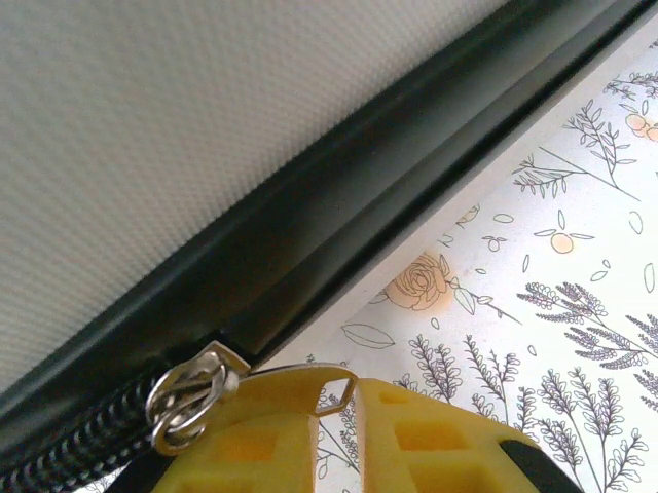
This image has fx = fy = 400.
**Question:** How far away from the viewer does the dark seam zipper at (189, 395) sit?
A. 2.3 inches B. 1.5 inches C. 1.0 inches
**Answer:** A

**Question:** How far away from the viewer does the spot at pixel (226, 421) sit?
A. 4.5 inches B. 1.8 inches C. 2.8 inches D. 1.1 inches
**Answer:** C

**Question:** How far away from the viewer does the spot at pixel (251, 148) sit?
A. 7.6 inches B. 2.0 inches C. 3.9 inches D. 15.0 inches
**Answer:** B

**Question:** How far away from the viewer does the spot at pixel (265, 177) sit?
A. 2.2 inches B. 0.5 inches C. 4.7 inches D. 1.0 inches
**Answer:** A

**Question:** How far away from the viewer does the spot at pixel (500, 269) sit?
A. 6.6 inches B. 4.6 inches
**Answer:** A

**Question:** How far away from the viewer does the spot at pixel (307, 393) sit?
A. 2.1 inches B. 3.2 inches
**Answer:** B

